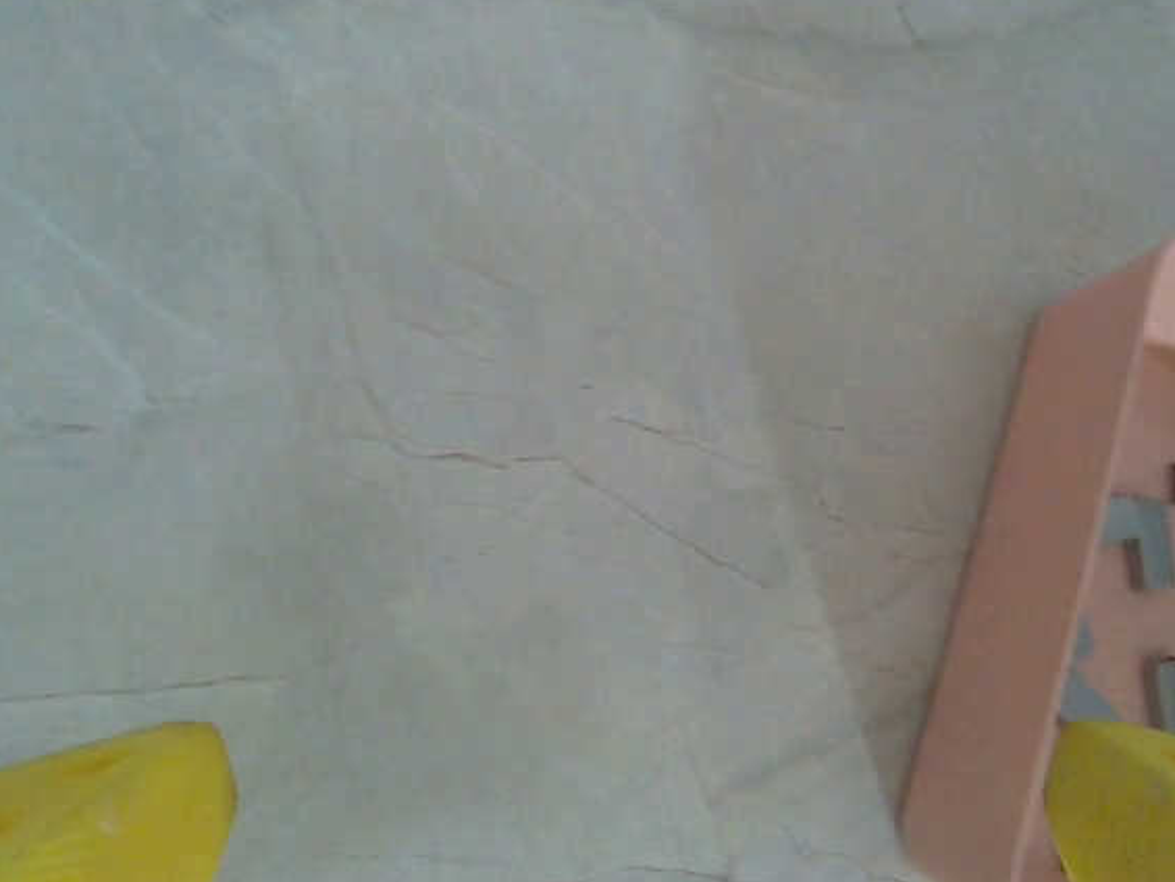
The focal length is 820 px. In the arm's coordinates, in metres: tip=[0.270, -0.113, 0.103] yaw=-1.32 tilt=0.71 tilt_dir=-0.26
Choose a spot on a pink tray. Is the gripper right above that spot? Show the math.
Pink tray: pixel (1173, 360)
Spot straight below the gripper: (479, 684)
Error right in the picture ≈ 0.212 m
Error up in the picture ≈ 0.088 m
Picture right, in the arm's axes = (cos(yaw), sin(yaw)) = (cos(-1.32), sin(-1.32)) = (0.248, -0.969)
Picture up, in the arm's axes = (-sin(yaw), cos(yaw)) = (0.969, 0.248)
Move = error right × picture right + error up × picture up = 0.212 × (0.248, -0.969) + 0.088 × (0.969, 0.248) = (0.138, -0.184) m
Goal = tip + move = (0.270, -0.113) + (0.138, -0.184) = (0.408, -0.297) m
Length of the move = √(0.138² + (-0.184)²) = 0.230 m
Lined up (within 0.02 m)? 0.230 ≥ 0.02, so no
